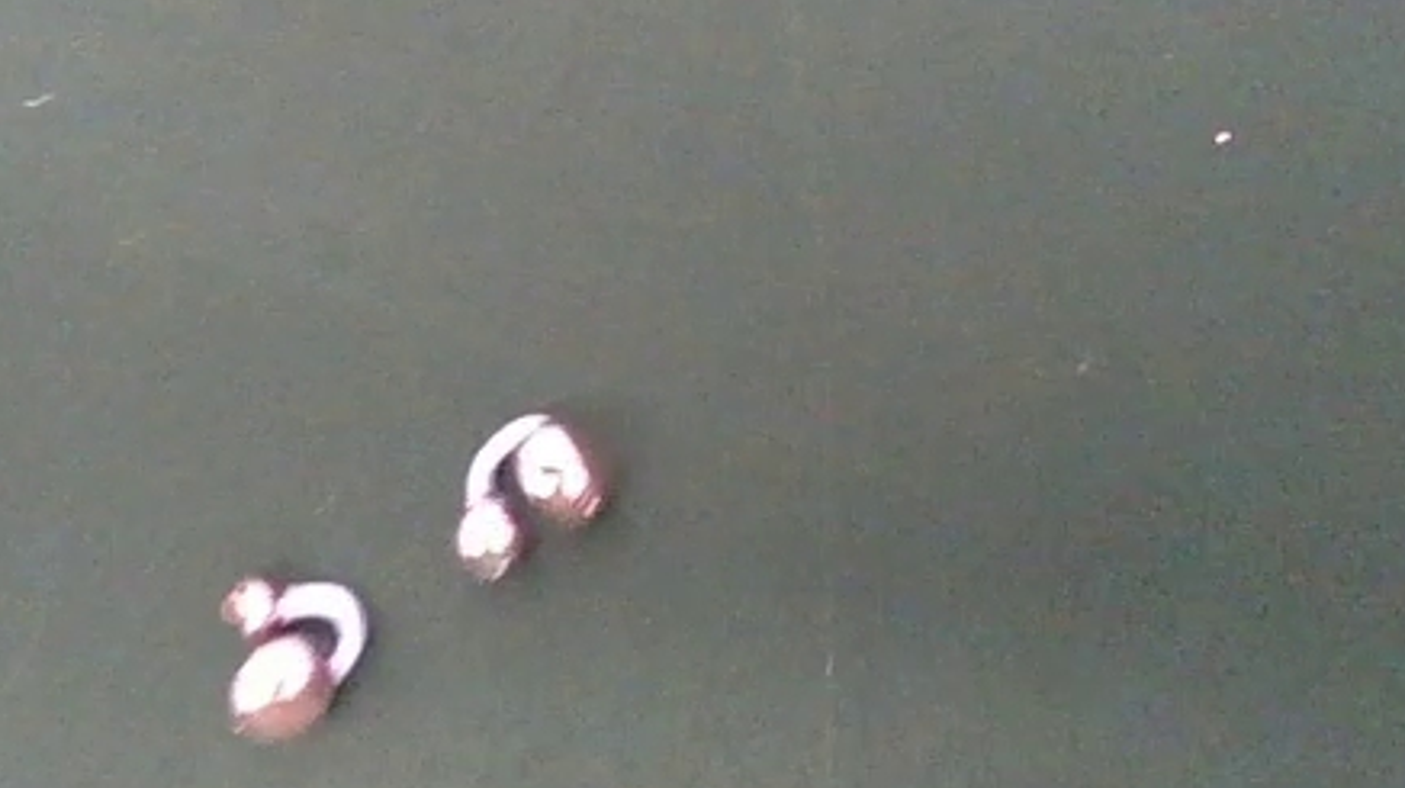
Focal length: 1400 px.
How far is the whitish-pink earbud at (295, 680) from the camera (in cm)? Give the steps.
Real size ≈ 2.7 cm
Edge pixels: (295, 586), (295, 734)
Size in pixels = 734 − 586 = 148 px
Distance = focal length × real size / size in pixels = 1400 × 2.7 / 148 = 25.5 cm
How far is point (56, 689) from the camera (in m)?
0.269
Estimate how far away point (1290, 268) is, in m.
0.225
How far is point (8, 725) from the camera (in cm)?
27.0
